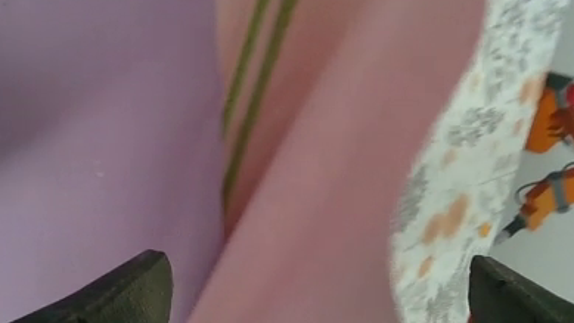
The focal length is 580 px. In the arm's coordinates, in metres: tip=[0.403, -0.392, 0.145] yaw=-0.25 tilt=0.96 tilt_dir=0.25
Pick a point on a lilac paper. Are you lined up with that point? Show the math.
Lilac paper: pixel (34, 83)
Spot straight below the gripper: (65, 150)
Error right in the image ~ -0.006 m
Error up in the image ~ 0.028 m
Image right, in the arm's axes = (cos(yaw), sin(yaw)) = (cos(-0.25), sin(-0.25)) = (0.969, -0.247)
Image up, in the arm's axes = (-sin(yaw), cos(yaw)) = (0.247, 0.969)
Move = error right * image right + error up * image up = -0.006 * (0.969, -0.247) + 0.028 * (0.247, 0.969) = (0.001, 0.029) m
Goal = tip + move = (0.403, -0.392) + (0.001, 0.029) = (0.404, -0.363) m
Distance to move = sqrt(0.001**2 + 0.029**2) = 0.029 m
Lined up (within 0.02 m)? 0.029 >= 0.02, so no
